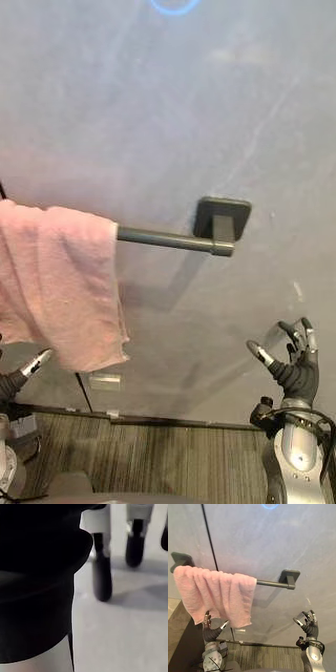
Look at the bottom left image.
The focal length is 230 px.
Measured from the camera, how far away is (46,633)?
0.208ft

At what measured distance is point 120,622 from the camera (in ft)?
0.51

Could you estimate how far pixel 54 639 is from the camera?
0.07m

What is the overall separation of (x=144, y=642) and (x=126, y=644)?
0.040 feet

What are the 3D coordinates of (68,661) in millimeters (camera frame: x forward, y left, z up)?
(74, 5, -23)

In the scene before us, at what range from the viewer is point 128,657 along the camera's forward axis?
14.9 centimetres

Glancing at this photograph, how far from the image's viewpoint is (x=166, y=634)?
153 mm

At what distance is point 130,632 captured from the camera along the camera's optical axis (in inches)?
6.07

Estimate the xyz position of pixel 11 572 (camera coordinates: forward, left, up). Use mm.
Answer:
(53, 15, 3)

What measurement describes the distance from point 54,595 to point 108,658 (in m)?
0.10

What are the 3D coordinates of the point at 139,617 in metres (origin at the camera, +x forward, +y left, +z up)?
(0.157, -0.039, -0.021)

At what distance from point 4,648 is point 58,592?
19 millimetres

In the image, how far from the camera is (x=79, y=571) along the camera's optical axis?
16.7 centimetres

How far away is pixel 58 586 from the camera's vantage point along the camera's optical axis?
6.0cm

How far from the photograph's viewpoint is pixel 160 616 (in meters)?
0.16

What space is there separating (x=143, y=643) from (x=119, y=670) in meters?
0.02
